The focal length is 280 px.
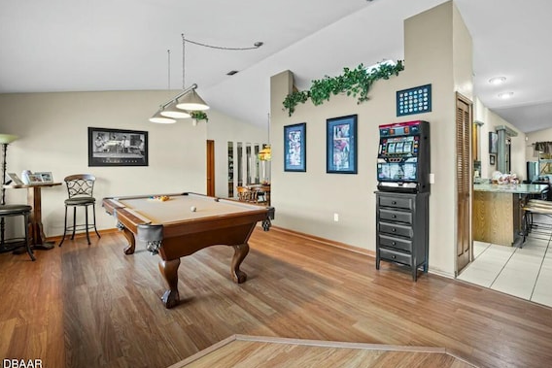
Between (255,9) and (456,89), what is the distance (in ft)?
7.79

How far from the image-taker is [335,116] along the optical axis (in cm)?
435

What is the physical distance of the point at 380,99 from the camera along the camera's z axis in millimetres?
3753

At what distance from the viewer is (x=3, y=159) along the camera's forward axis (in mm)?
4498

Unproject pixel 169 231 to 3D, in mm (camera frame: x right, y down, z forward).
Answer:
(-840, 373, 2244)

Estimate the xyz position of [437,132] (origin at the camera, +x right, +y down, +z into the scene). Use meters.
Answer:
(1.83, -0.59, 3.21)

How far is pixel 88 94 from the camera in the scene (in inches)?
205

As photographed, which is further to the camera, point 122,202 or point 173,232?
point 122,202

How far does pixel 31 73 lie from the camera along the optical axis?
3.83m

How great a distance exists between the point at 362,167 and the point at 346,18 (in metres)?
1.93

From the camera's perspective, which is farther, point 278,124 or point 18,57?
point 278,124

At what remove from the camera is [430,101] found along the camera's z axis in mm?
3242

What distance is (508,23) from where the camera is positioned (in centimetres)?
333

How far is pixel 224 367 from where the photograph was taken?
1.82 metres

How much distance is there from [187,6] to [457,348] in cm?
373

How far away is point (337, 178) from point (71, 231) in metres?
4.81

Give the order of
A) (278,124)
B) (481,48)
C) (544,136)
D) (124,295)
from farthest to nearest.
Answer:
(544,136)
(278,124)
(481,48)
(124,295)

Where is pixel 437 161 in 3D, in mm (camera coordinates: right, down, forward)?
(1855, -261, 3259)

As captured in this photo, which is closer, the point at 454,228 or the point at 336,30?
the point at 454,228

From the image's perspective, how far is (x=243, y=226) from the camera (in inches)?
114

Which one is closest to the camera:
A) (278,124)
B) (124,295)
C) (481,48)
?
(124,295)

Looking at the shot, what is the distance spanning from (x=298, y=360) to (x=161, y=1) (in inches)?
128

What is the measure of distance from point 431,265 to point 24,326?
393 cm
